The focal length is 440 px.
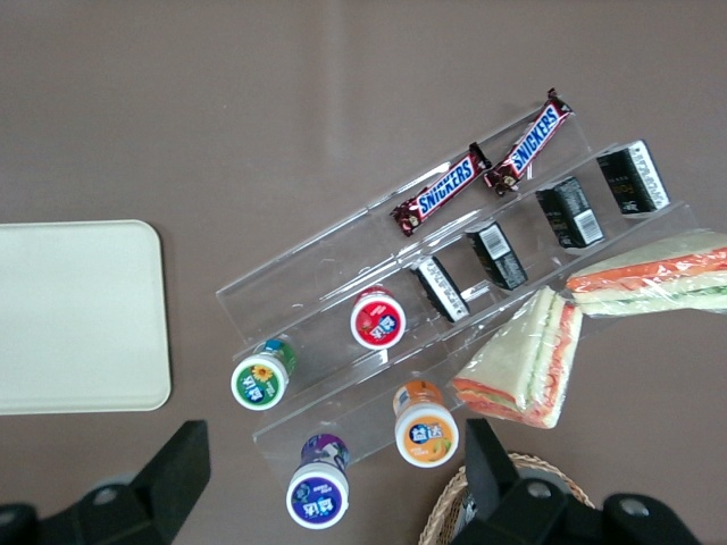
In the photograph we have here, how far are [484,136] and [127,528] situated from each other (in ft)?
1.92

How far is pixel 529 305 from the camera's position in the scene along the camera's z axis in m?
0.45

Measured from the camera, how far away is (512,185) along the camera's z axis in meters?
0.55

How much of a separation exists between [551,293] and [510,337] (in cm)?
6.7

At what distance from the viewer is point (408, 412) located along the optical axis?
38.6 cm

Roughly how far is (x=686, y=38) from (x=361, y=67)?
428 mm

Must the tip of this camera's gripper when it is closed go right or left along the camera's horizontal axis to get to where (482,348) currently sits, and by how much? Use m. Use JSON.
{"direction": "right", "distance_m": 0.128}

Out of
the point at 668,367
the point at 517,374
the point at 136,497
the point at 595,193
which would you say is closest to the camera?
the point at 136,497

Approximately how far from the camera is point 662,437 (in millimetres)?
616

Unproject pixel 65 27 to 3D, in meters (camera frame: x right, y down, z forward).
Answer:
(-0.402, -0.326, 0.575)

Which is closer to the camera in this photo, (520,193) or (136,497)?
(136,497)

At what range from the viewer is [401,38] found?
1.882 ft

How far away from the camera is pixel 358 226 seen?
0.59 metres

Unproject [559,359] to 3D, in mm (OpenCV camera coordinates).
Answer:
(174, 79, 398)

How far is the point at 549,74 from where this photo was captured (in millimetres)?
575

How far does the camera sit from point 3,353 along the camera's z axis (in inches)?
24.10

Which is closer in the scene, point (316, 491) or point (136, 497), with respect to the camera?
point (136, 497)

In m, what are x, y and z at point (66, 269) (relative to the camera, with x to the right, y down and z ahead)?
(-0.419, -0.005, 0.602)

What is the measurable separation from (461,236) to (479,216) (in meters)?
0.04

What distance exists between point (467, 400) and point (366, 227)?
264 mm

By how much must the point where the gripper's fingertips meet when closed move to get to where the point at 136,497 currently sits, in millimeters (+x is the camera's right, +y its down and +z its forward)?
(-42, -3, -58)

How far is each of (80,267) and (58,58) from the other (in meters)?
0.28

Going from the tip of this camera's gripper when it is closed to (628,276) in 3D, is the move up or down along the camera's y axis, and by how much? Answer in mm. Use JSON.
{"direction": "up", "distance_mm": 50}

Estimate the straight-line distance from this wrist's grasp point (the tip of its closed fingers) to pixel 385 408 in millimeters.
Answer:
334

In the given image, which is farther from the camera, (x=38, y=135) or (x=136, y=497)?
(x=38, y=135)

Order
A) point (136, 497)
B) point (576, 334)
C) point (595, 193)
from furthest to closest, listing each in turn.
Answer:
point (595, 193), point (576, 334), point (136, 497)

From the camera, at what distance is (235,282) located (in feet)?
1.98
